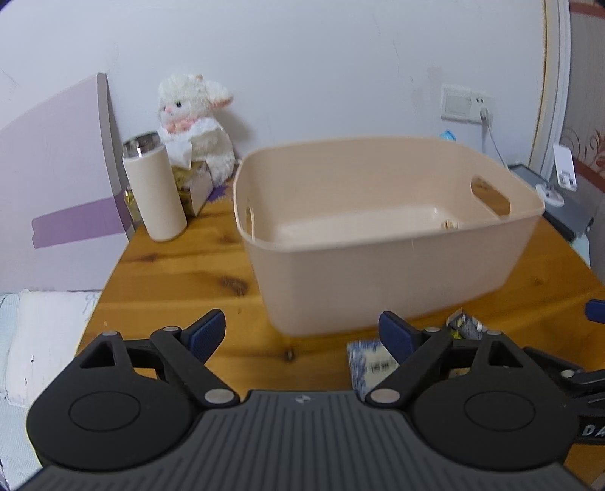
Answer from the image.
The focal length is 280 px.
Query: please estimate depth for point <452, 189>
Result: That's 0.359 metres.
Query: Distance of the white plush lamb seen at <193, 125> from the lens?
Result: It's roughly 0.445 metres from the lens.
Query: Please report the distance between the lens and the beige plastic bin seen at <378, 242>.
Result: About 0.169 metres.
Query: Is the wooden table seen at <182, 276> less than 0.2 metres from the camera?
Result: no
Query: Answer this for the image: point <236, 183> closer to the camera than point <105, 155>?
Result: yes
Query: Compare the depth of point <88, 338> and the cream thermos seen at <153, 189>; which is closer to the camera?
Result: Closer: point <88, 338>
